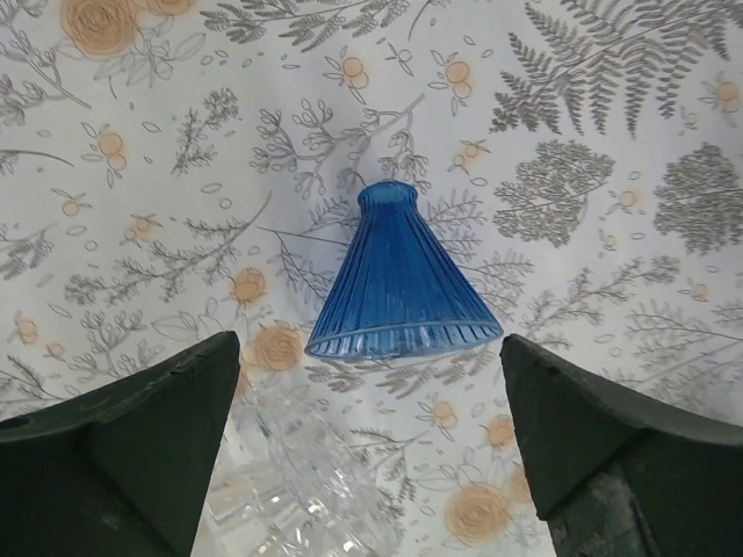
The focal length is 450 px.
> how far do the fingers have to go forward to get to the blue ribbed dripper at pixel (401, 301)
Something like 3.6 cm.
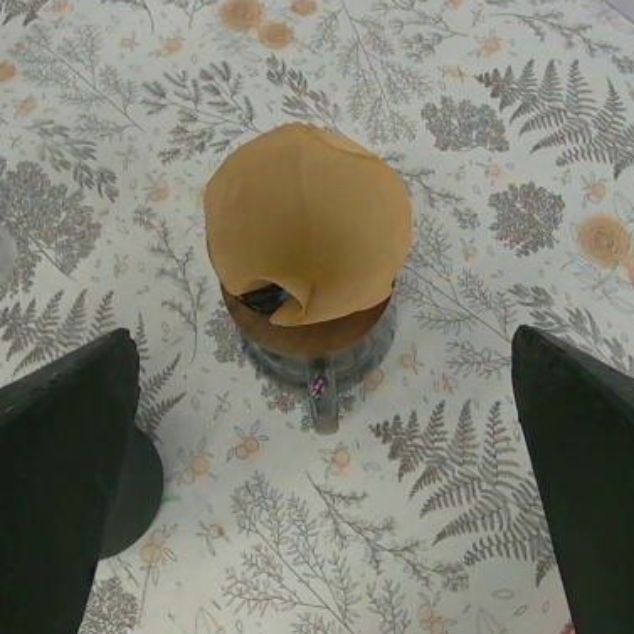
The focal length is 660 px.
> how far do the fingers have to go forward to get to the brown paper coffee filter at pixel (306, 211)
Something like 16.4 cm.
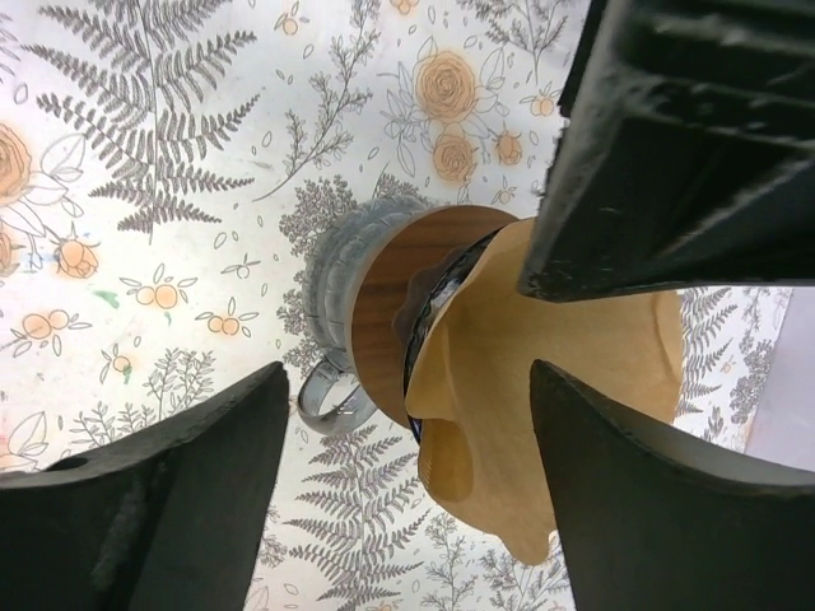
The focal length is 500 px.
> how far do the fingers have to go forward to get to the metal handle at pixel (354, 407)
Something like 3.0 cm.
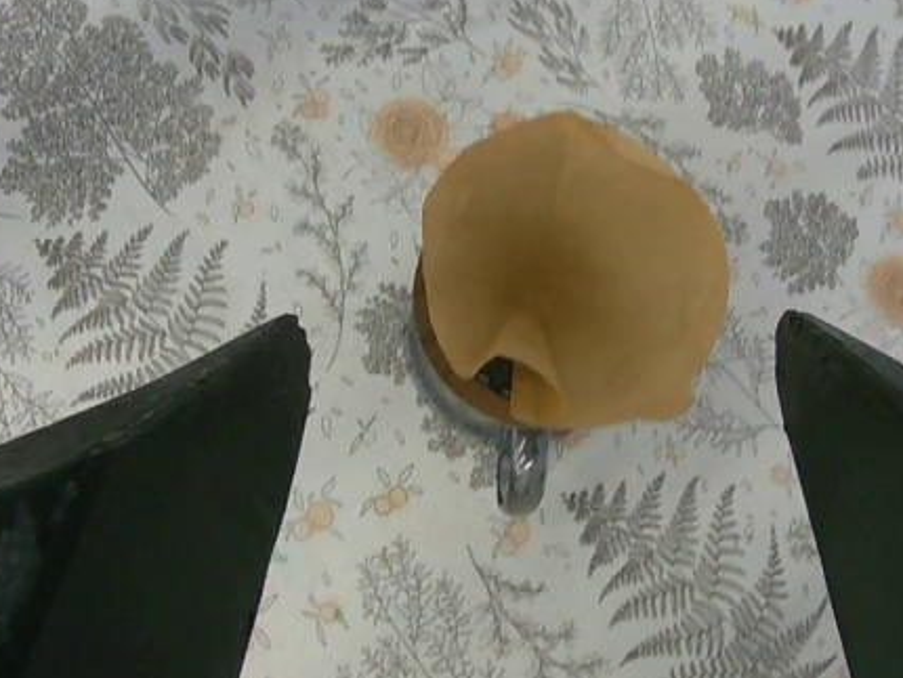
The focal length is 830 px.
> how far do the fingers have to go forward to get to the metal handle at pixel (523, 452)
Something like 6.4 cm.
